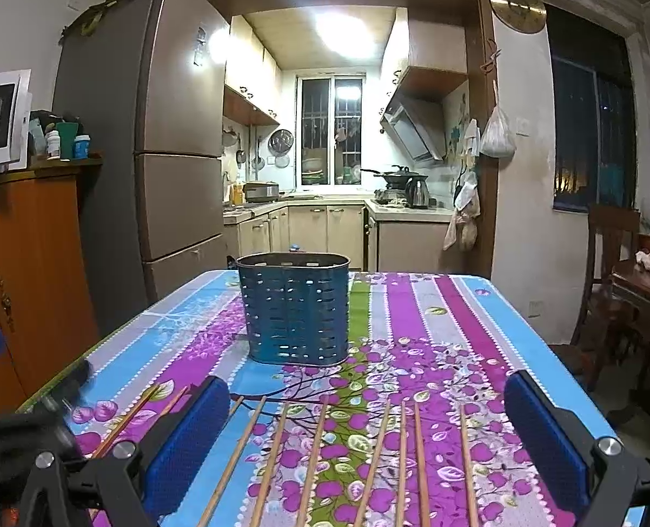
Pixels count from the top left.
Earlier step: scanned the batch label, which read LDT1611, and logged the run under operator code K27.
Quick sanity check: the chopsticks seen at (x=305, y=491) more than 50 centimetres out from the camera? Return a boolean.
false
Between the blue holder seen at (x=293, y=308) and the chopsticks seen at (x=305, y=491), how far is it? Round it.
23 centimetres
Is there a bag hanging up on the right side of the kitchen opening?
Yes, a white bag is hanging there.
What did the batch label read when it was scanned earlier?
LDT1611
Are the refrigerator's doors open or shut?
They are shut
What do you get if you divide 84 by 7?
Dividing 84 by 7 gives 12.
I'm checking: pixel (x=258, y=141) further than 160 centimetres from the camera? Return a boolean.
true
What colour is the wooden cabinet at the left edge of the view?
Brown
